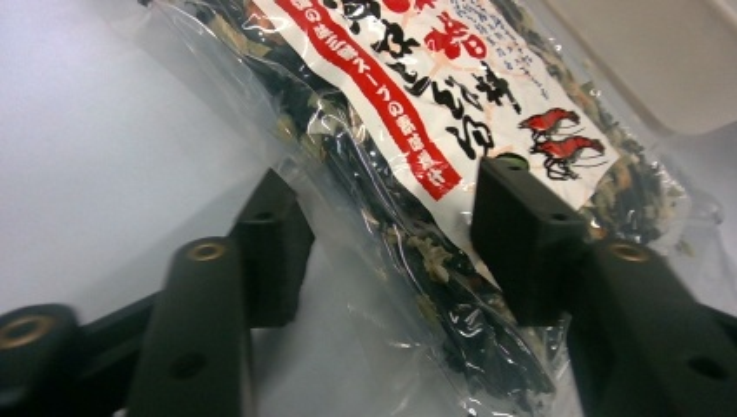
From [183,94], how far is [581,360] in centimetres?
10.9

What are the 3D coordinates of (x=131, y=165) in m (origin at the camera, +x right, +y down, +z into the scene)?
(-0.060, -0.011, 0.095)

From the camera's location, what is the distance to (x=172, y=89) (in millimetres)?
98

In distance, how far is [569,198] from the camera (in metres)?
0.118

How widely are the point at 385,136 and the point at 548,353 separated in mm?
67

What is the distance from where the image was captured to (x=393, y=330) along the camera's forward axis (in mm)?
96

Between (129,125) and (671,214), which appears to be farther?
(671,214)

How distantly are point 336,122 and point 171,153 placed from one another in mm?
45

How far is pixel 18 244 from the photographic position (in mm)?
81

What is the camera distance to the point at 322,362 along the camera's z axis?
9.2 centimetres

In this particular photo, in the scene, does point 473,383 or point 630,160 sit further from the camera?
point 630,160

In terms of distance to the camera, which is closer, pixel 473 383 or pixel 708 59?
pixel 473 383

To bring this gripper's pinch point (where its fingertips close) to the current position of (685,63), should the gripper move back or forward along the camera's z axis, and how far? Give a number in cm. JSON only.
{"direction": "forward", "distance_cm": 6.1}

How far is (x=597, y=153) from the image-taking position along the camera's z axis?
0.139 metres

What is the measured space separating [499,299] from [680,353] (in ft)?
0.140

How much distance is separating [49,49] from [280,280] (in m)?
0.089

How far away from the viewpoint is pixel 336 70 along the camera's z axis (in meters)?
0.100

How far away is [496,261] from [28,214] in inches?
4.22

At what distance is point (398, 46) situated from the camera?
0.359ft

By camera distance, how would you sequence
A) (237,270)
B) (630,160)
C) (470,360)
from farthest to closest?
(630,160) > (470,360) > (237,270)

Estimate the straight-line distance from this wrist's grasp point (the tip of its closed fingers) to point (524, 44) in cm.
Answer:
9.0

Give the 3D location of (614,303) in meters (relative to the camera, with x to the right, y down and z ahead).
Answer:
(0.040, 0.015, 0.061)

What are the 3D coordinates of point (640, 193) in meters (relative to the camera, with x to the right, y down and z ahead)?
(0.105, -0.006, 0.145)

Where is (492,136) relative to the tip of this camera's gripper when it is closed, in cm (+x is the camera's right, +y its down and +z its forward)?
(3.2, -1.7, 0.4)

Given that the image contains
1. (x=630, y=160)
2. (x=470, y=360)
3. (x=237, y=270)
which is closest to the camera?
(x=237, y=270)

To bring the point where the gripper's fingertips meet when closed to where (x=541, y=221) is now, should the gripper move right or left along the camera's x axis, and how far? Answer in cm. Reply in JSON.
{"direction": "right", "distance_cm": 3.0}

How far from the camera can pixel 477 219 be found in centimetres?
9.7
